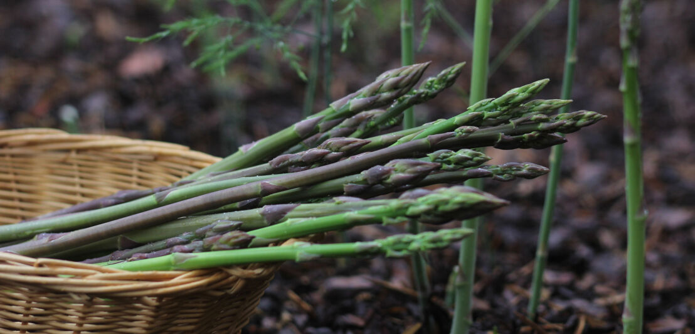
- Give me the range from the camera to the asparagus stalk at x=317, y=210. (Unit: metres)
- 0.356 m.
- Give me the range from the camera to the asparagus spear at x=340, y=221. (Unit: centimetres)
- 33.9 cm.
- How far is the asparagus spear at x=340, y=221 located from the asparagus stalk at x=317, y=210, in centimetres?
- That's roughly 2.0 cm.
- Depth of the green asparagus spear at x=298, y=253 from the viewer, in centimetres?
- 33.5 cm.
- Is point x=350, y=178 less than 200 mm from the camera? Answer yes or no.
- no
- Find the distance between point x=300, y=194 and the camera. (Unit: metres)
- About 0.384 m from the camera.
